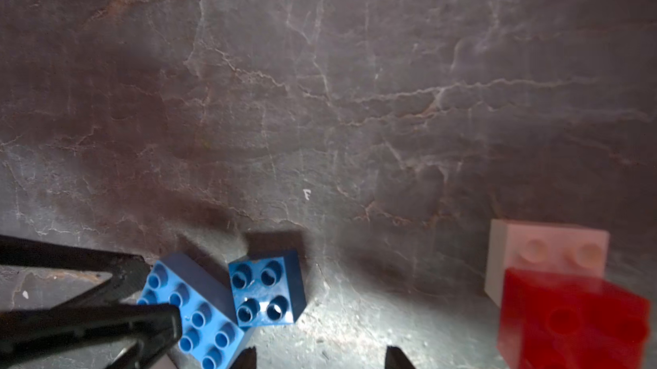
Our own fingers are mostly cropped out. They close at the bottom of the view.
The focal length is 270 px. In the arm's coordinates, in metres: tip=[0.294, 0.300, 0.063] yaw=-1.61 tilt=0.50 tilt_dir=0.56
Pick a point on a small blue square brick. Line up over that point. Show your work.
Small blue square brick: at (267, 280)
Spot straight below the gripper: (346, 310)
Offset right in the picture: about -0.036 m
Offset up in the picture: about 0.018 m
Picture right, in the arm's axes = (cos(yaw), sin(yaw)) = (cos(-1.61), sin(-1.61)) = (-0.039, -0.999)
Picture up, in the arm's axes = (-sin(yaw), cos(yaw)) = (0.999, -0.039)
Move = offset right * picture right + offset up * picture up = -0.036 * (-0.039, -0.999) + 0.018 * (0.999, -0.039) = (0.019, 0.035) m
Target = tip + move = (0.294, 0.300) + (0.019, 0.035) = (0.313, 0.335) m
Distance to move = sqrt(0.019^2 + 0.035^2) = 0.040 m
Lined up already (within 0.02 m)? 0.040 >= 0.02, so no
